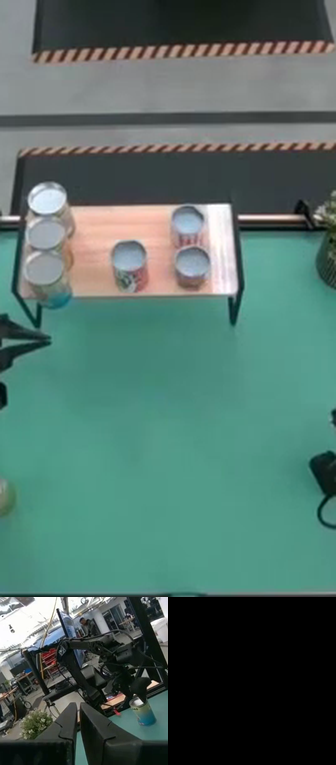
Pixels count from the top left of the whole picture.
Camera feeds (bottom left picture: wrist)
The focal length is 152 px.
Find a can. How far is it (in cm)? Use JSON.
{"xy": [142, 711], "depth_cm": 56.5}
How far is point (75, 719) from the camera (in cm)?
7.8
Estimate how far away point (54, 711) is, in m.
1.313
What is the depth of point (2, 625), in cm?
482.9
